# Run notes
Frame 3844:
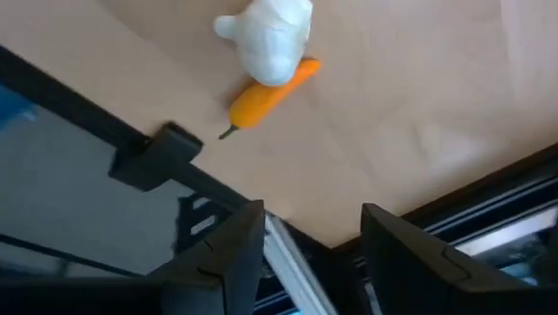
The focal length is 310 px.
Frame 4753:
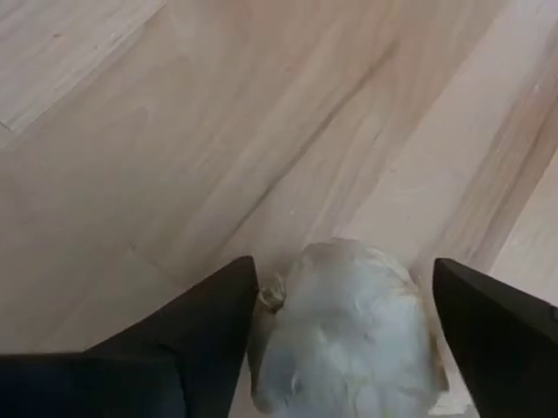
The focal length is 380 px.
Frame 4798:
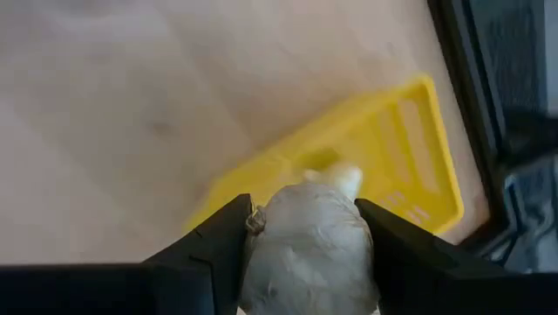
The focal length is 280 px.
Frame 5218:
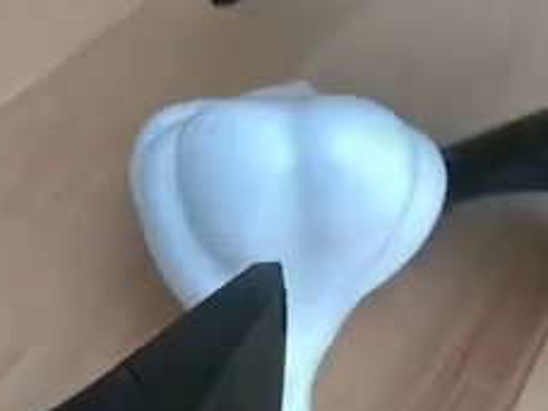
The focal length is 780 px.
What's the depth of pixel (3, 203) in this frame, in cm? Maybe 18.0 cm.
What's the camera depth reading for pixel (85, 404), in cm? 7.0 cm.
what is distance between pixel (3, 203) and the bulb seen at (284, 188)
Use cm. They're about 7.5 cm apart.
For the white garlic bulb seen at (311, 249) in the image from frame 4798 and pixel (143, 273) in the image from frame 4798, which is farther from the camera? That would be the white garlic bulb seen at (311, 249) in the image from frame 4798.
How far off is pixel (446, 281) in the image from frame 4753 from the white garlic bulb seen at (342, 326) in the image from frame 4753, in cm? The distance is about 3.6 cm.
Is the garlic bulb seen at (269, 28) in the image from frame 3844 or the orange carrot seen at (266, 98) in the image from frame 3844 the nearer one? The garlic bulb is closer to the camera.
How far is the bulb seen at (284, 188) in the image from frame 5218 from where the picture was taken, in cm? Roughly 13.7 cm from the viewpoint.
